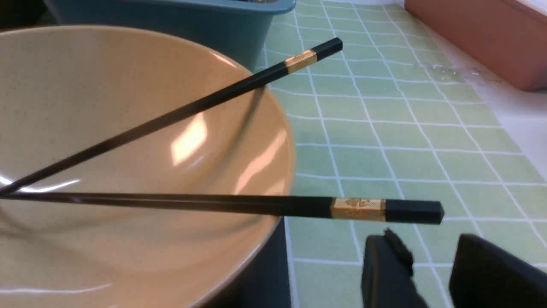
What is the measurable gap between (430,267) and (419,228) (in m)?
0.031

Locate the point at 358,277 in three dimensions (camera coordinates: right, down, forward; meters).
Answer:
(0.049, 0.073, 0.243)

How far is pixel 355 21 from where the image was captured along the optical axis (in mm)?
541

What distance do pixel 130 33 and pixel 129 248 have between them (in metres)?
0.137

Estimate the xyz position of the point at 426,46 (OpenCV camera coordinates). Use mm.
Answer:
(189, -149, 506)

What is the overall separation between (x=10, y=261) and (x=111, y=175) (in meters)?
0.077

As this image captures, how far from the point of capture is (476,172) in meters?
0.324

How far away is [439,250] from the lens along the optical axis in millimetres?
263

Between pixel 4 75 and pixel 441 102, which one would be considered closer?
pixel 4 75

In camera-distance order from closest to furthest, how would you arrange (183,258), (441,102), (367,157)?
(183,258) < (367,157) < (441,102)

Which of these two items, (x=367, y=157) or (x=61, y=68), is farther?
(x=367, y=157)

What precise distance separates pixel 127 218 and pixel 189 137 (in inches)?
2.63

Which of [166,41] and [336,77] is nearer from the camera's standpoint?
[166,41]

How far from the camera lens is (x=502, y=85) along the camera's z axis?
44.5 cm

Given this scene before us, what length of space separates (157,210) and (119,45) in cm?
10.9

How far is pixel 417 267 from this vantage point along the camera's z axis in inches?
9.87

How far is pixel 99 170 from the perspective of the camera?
10.52 inches

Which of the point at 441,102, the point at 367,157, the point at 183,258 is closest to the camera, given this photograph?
the point at 183,258

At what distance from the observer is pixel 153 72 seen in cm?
25.3

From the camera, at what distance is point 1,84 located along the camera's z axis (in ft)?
0.771

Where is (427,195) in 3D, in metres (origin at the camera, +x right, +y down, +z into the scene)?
(0.115, 0.027, 0.306)

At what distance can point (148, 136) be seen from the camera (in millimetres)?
275

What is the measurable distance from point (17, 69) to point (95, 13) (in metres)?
0.100
